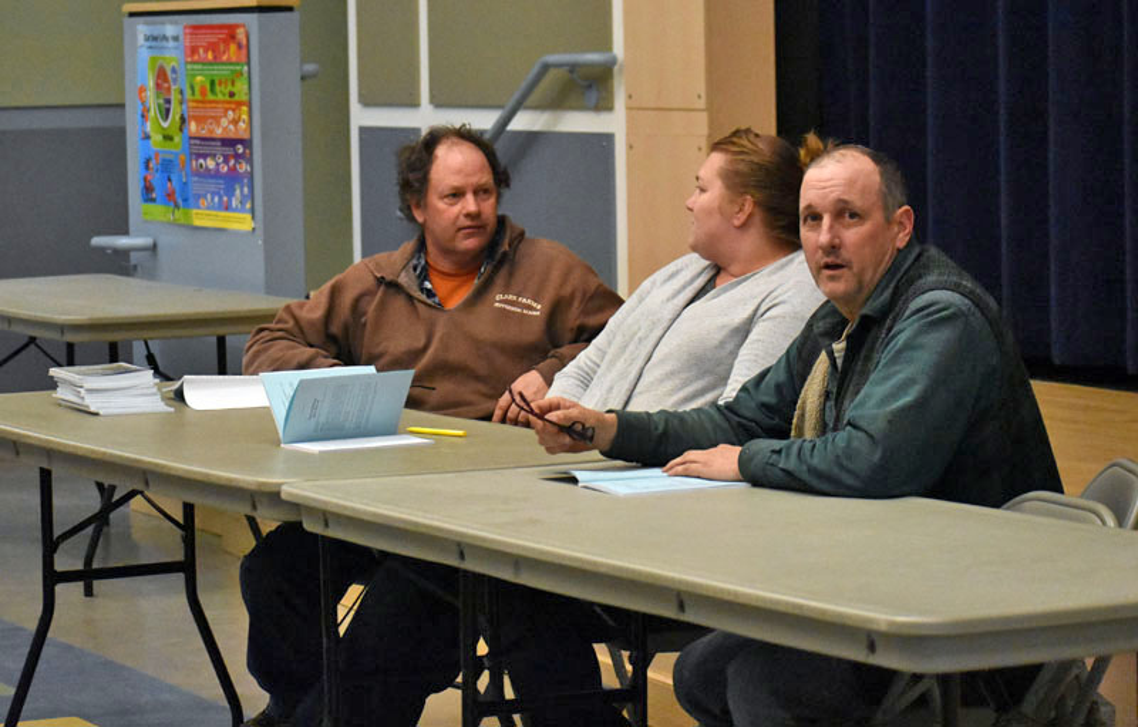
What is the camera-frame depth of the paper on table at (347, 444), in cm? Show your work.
Opposite edges: (291, 449), (428, 437)
Actual size across the view ≈ 21.6 cm
Size in pixels = √((428 - 291)² + (449 - 437)²) = 138 px
Focal length ≈ 3280 px
Depth = focal length × actual size / size in pixels = 3280 × 21.6 / 138 = 513.4 cm
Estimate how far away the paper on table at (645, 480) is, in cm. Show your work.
Opposite edges: (574, 481), (740, 482)
Actual size across the view ≈ 22.3 cm
Size in pixels = √((740 - 574)² + (482 - 481)²) = 166 px
Depth = focal length × actual size / size in pixels = 3280 × 22.3 / 166 = 440.6 cm
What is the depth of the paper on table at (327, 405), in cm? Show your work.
Opposite edges: (264, 389), (413, 378)
Actual size across the view ≈ 23.4 cm
Size in pixels = √((413 - 264)² + (389 - 378)²) = 149 px
Depth = focal length × actual size / size in pixels = 3280 × 23.4 / 149 = 515.1 cm
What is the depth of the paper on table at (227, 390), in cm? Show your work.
Opposite edges: (174, 393), (265, 393)
Actual size across the view ≈ 16.5 cm
Size in pixels = 265 - 174 = 91 px
Depth = focal length × actual size / size in pixels = 3280 × 16.5 / 91 = 594.7 cm
